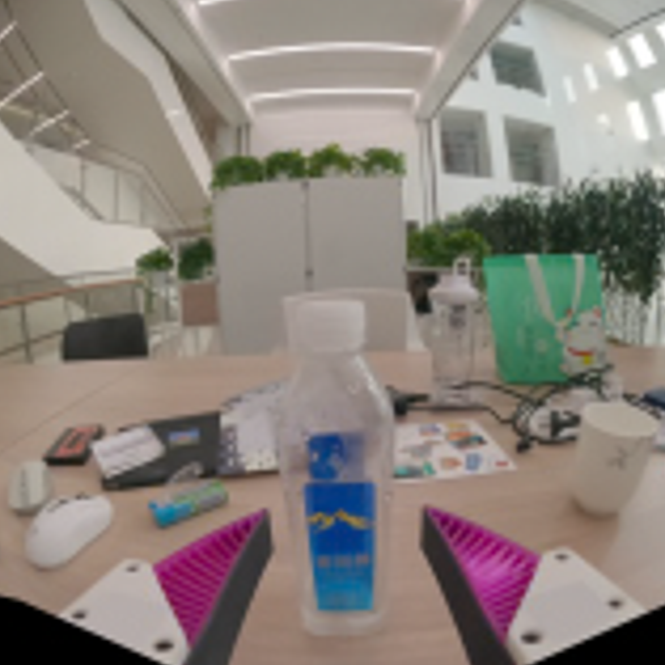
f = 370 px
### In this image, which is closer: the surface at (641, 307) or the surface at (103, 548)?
The surface at (103, 548).

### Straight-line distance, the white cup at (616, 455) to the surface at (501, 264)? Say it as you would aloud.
Nineteen inches.

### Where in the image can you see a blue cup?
No blue cup in view.

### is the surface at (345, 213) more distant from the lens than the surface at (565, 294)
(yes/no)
Yes.

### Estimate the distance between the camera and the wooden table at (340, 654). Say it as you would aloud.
Six inches.

